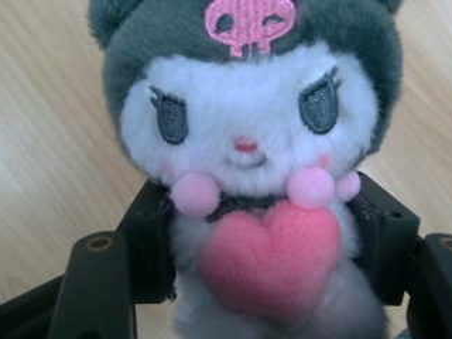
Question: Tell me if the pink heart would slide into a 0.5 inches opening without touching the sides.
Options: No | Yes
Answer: No

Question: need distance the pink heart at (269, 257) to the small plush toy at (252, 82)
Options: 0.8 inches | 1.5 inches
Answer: 1.5 inches

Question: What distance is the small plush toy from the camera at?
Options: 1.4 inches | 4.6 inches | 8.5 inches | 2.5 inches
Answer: 2.5 inches

